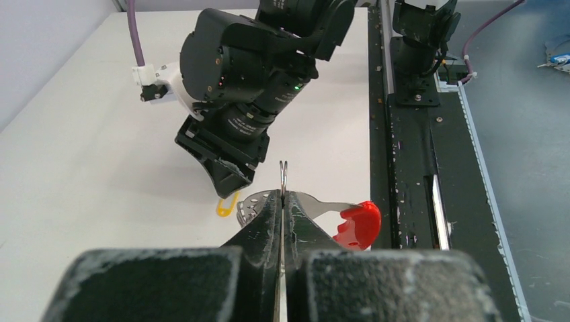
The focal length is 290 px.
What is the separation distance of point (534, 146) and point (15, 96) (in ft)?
3.107

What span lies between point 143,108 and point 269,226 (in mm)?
556

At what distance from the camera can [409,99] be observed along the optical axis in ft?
1.617

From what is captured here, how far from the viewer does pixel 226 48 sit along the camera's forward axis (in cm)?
21.1

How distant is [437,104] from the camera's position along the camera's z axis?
482mm

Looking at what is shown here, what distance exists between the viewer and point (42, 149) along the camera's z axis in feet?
1.722

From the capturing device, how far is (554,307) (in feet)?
1.014

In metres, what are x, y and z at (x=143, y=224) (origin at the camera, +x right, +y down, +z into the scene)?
(-0.208, 0.091, 0.418)

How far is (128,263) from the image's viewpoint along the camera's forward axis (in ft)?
0.109

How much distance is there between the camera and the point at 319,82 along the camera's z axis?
21.96 inches

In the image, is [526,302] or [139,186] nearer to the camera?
[526,302]

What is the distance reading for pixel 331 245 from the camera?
79 millimetres

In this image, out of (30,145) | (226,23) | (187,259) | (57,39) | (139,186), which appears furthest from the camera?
(57,39)

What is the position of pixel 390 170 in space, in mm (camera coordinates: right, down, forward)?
(158, 13, 436)

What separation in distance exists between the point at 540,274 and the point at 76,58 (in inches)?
37.51

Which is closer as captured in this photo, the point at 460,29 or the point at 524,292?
the point at 524,292

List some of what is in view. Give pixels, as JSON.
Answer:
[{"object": "keyring", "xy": [283, 176]}]

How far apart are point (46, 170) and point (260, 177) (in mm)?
378
